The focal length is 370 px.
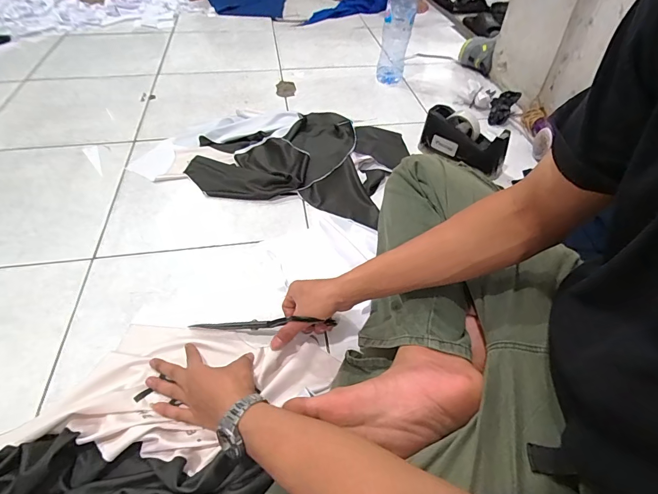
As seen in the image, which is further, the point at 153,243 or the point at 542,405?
the point at 153,243

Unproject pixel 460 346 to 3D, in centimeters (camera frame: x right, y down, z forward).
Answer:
(16.1, 12.2, 45.4)

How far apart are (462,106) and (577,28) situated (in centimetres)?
30.1

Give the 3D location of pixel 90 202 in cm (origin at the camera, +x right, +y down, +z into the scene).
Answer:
(-50.1, -9.4, 78.5)

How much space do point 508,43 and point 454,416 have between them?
1.106m

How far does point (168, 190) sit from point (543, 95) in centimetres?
99.8

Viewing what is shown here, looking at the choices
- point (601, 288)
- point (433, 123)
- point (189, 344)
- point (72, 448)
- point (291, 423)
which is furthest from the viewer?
point (433, 123)

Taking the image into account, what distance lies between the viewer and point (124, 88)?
1.140 metres

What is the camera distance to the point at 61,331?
58.1 centimetres

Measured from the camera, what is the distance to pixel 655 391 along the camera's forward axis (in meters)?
0.216

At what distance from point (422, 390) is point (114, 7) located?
1953mm

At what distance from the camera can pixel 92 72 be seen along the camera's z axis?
47.59 inches

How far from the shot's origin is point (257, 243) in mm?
708

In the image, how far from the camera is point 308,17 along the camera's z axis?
5.303 feet

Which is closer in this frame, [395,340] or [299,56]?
[395,340]

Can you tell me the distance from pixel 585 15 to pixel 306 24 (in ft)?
3.502

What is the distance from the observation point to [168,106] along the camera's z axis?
1.044 m

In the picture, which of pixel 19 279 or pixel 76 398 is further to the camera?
pixel 19 279

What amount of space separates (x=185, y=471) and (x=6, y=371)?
32.1 cm

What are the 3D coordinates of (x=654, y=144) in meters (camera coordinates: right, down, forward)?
(0.216, -0.068, 0.247)

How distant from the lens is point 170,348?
562 mm

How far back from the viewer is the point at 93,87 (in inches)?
44.37

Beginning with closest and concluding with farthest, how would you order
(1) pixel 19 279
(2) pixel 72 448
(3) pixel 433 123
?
(2) pixel 72 448 < (1) pixel 19 279 < (3) pixel 433 123
